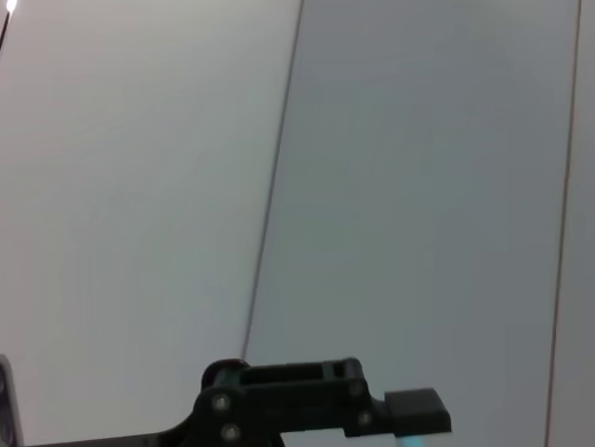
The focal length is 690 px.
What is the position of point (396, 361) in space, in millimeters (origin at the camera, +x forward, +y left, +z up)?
(684, -97, -135)

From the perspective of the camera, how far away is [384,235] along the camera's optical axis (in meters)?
0.742

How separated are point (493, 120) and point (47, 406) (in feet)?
1.787

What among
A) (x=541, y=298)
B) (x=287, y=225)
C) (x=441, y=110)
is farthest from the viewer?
(x=287, y=225)

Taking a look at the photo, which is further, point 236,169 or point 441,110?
point 236,169

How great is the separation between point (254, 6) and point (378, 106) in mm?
259

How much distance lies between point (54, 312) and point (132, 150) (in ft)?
0.687

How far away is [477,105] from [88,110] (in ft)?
1.430

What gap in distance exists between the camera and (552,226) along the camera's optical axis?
0.597 metres

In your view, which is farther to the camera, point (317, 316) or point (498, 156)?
point (317, 316)

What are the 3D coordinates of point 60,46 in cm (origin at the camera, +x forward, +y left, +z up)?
(80.5, 27.1, 20.2)

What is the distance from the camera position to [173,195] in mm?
853

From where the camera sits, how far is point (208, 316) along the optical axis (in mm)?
858

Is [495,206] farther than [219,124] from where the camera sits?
No

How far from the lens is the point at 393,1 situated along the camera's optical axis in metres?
0.836

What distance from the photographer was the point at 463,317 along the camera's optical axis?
640 millimetres

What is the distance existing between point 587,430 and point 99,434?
50.6 centimetres

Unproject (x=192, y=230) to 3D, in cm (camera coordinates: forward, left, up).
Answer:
(86.1, 13.0, -0.9)

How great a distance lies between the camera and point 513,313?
1.974ft

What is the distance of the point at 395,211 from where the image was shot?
2.429ft

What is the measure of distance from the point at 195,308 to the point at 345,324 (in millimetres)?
203

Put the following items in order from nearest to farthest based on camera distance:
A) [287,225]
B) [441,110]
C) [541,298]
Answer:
[541,298] → [441,110] → [287,225]

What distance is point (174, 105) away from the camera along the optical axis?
2.848 feet
